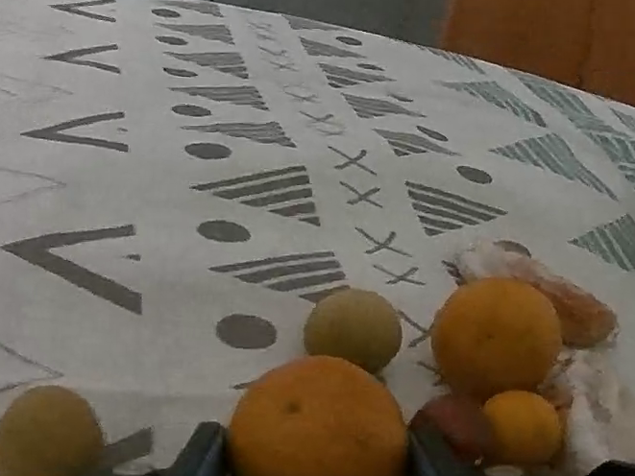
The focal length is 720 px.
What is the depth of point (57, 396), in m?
0.148
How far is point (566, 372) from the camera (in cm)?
20.7
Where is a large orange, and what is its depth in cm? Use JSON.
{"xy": [314, 434], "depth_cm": 14.3}
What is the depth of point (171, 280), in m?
0.220
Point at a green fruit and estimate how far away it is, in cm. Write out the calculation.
Position in the image: (356, 325)
Endpoints: (311, 313), (400, 341)
Size in the image = √((400 - 311)² + (341 - 313)²) = 93 px
Actual size ≈ 2.8 cm
Depth = focal length × actual size / size in the image = 720 × 2.8 / 93 = 21.7 cm
